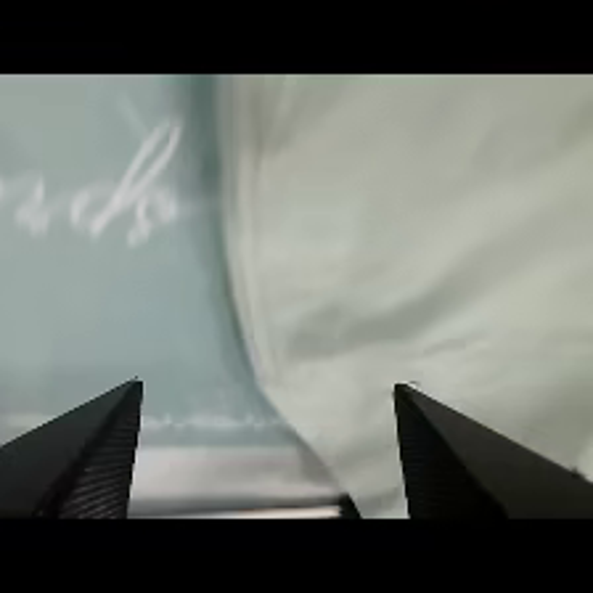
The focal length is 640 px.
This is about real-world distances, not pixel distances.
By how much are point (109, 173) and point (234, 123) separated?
0.136 ft

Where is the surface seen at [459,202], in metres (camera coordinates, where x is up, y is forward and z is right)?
(0.038, 0.232, 0.067)

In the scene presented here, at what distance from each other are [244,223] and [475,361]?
0.146 metres

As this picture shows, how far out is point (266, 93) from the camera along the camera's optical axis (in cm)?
18.8

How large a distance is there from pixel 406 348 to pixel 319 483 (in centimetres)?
10.8

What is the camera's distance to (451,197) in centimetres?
22.9

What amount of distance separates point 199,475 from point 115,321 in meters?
0.116

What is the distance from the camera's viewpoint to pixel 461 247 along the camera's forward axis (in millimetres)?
248

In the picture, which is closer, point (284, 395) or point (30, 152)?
point (30, 152)

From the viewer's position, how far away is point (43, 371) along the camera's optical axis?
0.247 metres

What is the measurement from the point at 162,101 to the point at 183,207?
0.121 ft

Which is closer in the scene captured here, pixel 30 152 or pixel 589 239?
pixel 30 152

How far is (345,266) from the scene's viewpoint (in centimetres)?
24.2

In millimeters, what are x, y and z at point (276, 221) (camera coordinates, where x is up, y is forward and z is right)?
(30, 221, 0)

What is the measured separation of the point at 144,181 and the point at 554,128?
0.459 feet

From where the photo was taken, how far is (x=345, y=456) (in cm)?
33.8

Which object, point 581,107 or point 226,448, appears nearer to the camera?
point 581,107

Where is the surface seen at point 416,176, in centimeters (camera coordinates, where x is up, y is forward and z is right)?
(4.5, 21.9, 4.8)

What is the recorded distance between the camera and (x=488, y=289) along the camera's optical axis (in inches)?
10.59

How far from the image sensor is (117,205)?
20.4 cm

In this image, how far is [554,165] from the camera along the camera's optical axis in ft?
0.754
